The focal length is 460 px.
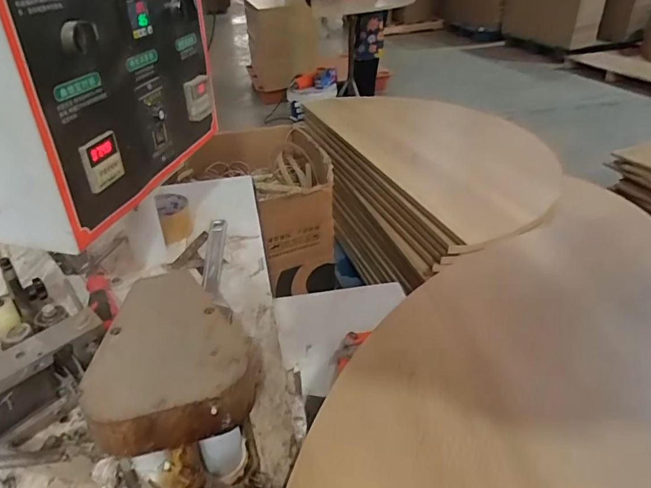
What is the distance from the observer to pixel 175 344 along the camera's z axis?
351 millimetres

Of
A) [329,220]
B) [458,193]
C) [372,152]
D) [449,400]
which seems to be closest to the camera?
[449,400]

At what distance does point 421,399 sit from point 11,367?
1.170ft

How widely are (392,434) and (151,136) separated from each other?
398 mm

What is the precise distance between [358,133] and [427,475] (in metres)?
1.077

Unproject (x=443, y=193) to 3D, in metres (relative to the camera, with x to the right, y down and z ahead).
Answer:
(0.360, -0.161, 1.458)

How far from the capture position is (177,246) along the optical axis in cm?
66.5

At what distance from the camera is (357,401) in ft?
1.340

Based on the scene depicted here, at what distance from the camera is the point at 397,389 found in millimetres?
420

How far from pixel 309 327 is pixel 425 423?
528mm

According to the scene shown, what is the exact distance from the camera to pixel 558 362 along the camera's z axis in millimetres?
469

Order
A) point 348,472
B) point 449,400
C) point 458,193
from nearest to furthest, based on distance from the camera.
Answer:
point 348,472
point 449,400
point 458,193

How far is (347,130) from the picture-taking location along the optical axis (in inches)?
54.88

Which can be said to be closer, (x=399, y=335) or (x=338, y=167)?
(x=399, y=335)

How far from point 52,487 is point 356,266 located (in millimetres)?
1210

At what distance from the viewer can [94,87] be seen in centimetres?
40.4

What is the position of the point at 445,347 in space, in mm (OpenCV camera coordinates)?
(115, 100, 467)

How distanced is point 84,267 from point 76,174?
0.263 metres

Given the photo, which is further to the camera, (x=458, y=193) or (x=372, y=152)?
(x=458, y=193)

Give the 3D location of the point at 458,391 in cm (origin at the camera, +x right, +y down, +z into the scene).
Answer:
(11.6, 13.0, 42.6)

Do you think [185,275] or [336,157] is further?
[336,157]

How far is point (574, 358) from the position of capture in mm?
475

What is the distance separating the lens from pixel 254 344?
503mm
